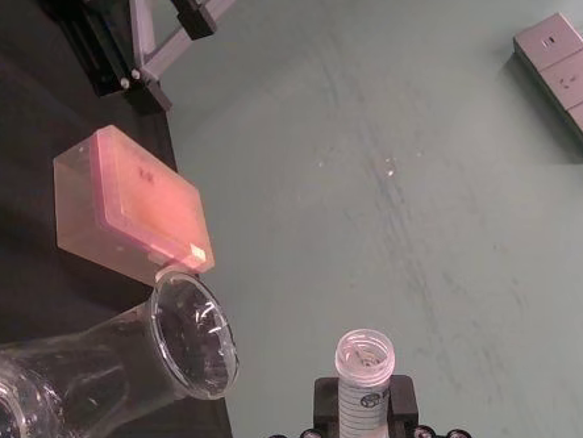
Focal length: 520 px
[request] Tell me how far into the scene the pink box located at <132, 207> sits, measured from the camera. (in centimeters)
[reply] 36.5 cm
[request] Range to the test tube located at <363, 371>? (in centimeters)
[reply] 14.8 cm
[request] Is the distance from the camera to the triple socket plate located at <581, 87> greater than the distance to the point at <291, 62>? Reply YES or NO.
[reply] NO
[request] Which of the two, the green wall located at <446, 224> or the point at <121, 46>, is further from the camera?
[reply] the green wall located at <446, 224>
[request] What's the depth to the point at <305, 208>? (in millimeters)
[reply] 920 mm
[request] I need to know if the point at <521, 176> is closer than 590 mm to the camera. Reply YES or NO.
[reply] NO
